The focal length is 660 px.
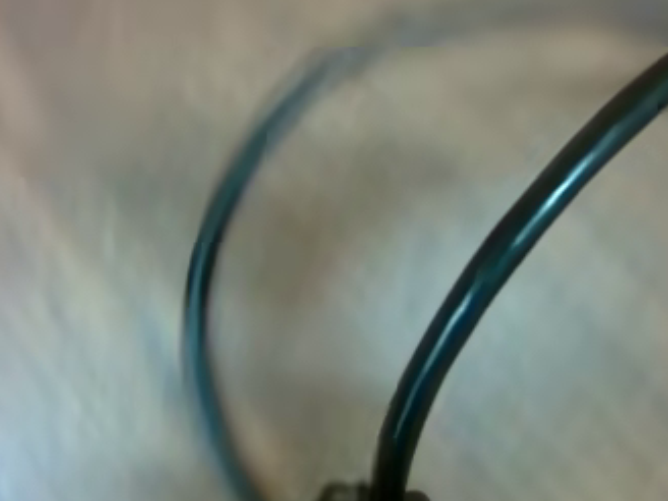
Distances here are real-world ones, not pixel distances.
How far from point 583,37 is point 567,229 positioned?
48 mm

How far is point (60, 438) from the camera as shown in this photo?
0.492ft

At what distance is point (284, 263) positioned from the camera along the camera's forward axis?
15.4 centimetres

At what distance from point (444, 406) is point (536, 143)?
0.067 metres

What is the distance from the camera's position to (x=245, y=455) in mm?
152

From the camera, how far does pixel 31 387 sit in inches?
5.92

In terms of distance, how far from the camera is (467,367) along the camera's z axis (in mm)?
155

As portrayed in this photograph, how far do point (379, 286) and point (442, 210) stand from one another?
0.023 metres

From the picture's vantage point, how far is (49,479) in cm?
14.9

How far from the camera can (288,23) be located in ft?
0.515

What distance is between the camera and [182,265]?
0.502 ft

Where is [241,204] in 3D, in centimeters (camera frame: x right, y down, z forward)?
(-2.1, -1.0, 15.4)

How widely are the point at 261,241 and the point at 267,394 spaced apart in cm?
3.5

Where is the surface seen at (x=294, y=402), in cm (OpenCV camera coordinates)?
(-0.9, 3.5, 15.3)

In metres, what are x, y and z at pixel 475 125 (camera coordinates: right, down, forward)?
(0.034, -0.030, 0.158)

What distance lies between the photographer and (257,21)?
157mm

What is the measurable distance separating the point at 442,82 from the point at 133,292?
0.284 ft
